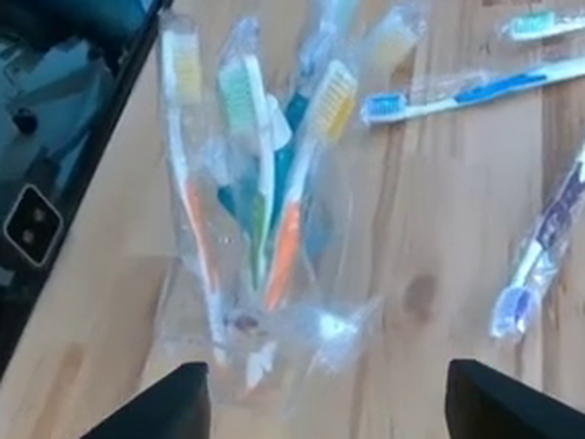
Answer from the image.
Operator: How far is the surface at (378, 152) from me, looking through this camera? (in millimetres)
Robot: approximately 453 millimetres
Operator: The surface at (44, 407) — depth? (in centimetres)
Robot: approximately 38.5 centimetres
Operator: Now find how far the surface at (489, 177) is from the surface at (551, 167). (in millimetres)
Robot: approximately 37 millimetres
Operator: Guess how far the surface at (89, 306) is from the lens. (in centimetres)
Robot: approximately 42.5 centimetres
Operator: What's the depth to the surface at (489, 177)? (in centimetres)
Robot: approximately 41.9 centimetres
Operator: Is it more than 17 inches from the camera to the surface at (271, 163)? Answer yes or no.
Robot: no
